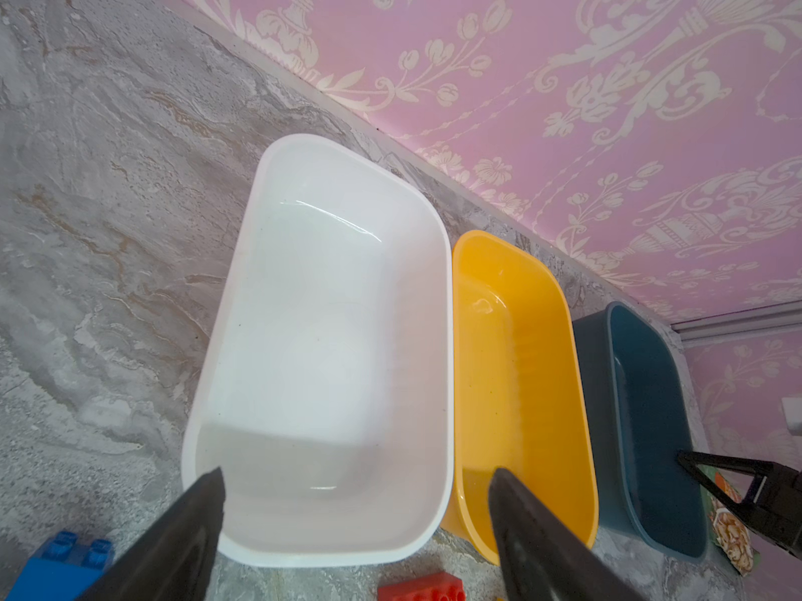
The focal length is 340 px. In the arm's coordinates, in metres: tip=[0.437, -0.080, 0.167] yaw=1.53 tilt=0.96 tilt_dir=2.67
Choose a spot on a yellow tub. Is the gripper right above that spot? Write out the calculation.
Yellow tub: pixel (519, 405)
Spot straight below the gripper: (232, 461)
Gap right in the image ≈ 0.284 m
Gap up in the image ≈ 0.041 m
Image right, in the arm's axes = (cos(yaw), sin(yaw)) = (cos(1.53), sin(1.53)) = (0.041, 0.999)
Image up, in the arm's axes = (-sin(yaw), cos(yaw)) = (-0.999, 0.041)
Move = gap right · image right + gap up · image up = 0.284 · (0.041, 0.999) + 0.041 · (-0.999, 0.041) = (-0.029, 0.285) m
Goal = tip + move = (0.437, -0.080) + (-0.029, 0.285) = (0.408, 0.205) m
Distance to move = √((-0.029)² + 0.285²) = 0.286 m
Lined up (within 0.02 m)? 0.286 ≥ 0.02, so no
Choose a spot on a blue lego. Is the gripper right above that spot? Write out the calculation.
Blue lego: pixel (65, 566)
Spot straight below the gripper: (232, 461)
Gap right in the image ≈ -0.072 m
Gap up in the image ≈ -0.035 m
Image right, in the arm's axes = (cos(yaw), sin(yaw)) = (cos(1.53), sin(1.53)) = (0.041, 0.999)
Image up, in the arm's axes = (-sin(yaw), cos(yaw)) = (-0.999, 0.041)
Move = gap right · image right + gap up · image up = -0.072 · (0.041, 0.999) + (-0.035) · (-0.999, 0.041) = (0.032, -0.073) m
Goal = tip + move = (0.437, -0.080) + (0.032, -0.073) = (0.469, -0.153) m
Distance to move = √(0.032² + (-0.073)²) = 0.080 m
Lined up (within 0.02 m)? 0.080 ≥ 0.02, so no
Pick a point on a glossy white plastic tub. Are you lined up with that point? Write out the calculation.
Glossy white plastic tub: pixel (322, 409)
Spot straight below the gripper: (232, 461)
Gap right in the image ≈ 0.062 m
Gap up in the image ≈ 0.032 m
Image right, in the arm's axes = (cos(yaw), sin(yaw)) = (cos(1.53), sin(1.53)) = (0.041, 0.999)
Image up, in the arm's axes = (-sin(yaw), cos(yaw)) = (-0.999, 0.041)
Move = gap right · image right + gap up · image up = 0.062 · (0.041, 0.999) + 0.032 · (-0.999, 0.041) = (-0.029, 0.063) m
Goal = tip + move = (0.437, -0.080) + (-0.029, 0.063) = (0.408, -0.017) m
Distance to move = √((-0.029)² + 0.063²) = 0.069 m
Lined up (within 0.02 m)? 0.069 ≥ 0.02, so no
